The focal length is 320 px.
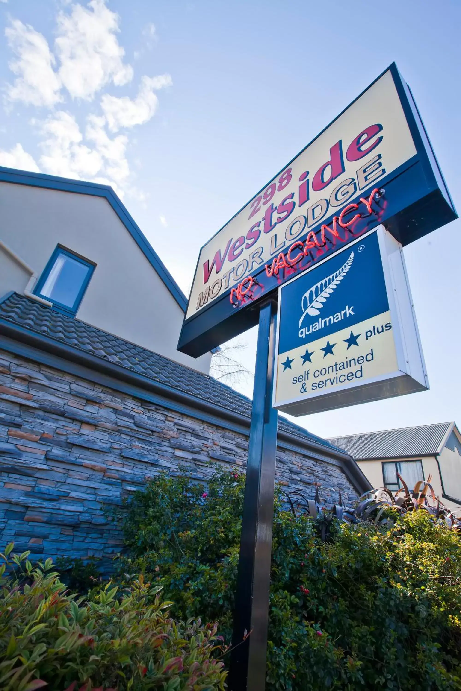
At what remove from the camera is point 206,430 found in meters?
6.37

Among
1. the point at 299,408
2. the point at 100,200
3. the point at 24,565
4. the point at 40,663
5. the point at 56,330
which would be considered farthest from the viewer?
the point at 100,200

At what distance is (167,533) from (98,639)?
2.96 meters

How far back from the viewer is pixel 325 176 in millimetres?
3447

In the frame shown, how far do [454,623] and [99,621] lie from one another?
10.2 ft

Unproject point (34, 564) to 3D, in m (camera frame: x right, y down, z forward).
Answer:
(-2.57, 2.88, 4.18)

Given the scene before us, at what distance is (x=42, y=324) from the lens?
217 inches

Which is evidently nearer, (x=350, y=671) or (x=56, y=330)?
(x=350, y=671)

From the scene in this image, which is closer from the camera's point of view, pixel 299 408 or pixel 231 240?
pixel 299 408

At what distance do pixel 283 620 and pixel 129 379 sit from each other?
4060 millimetres

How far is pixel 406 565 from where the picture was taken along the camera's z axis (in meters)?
3.10

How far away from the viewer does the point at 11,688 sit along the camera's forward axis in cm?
88

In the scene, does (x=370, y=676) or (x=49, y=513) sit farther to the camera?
(x=49, y=513)

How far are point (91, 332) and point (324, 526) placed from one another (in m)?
5.78

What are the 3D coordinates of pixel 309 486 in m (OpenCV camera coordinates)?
(1.89, 3.36, 7.60)

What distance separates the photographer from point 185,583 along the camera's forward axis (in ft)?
10.4

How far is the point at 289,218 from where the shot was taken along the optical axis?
3652 mm

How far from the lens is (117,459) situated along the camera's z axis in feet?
16.6

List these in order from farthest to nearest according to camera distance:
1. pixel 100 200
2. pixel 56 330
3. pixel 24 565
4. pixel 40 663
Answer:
pixel 100 200 > pixel 56 330 > pixel 24 565 > pixel 40 663

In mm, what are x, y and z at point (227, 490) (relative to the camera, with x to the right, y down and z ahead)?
(-39, 1943, 4285)

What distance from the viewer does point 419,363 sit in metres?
1.97

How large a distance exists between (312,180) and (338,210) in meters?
0.84

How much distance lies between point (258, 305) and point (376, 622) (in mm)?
3111
